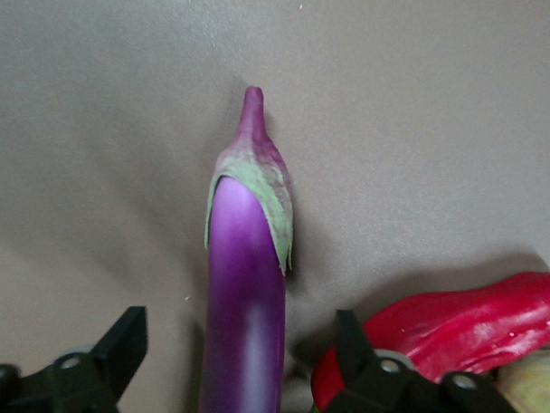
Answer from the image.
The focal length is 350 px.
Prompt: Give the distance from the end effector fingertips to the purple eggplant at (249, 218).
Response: 60 mm

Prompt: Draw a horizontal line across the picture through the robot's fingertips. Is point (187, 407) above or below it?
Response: below

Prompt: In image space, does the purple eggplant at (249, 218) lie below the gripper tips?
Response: no

